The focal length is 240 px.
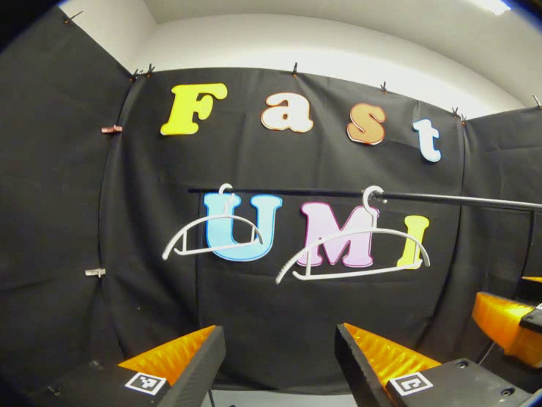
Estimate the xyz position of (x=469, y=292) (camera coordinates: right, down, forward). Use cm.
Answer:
(110.0, 53.1, 85.2)

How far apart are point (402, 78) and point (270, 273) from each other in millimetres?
1572

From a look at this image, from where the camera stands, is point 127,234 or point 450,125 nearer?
point 127,234

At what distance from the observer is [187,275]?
3.110 ft

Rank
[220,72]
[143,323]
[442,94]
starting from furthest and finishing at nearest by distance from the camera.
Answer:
[442,94], [220,72], [143,323]

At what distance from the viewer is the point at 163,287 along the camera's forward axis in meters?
0.945

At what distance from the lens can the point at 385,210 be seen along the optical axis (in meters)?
0.996

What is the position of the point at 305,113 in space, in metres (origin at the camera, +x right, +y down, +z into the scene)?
(0.160, -0.488, 1.029)

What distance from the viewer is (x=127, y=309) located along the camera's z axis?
2.864 ft

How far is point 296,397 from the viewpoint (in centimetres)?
88.6

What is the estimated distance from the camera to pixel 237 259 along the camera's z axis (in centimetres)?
96.4

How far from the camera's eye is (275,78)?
1042 mm

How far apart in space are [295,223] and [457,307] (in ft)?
3.635

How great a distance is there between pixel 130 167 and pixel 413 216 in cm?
136.7

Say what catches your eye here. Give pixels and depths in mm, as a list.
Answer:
- black rail (457, 201): 356 mm

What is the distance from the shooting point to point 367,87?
3.517 ft

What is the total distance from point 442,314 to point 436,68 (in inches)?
80.20
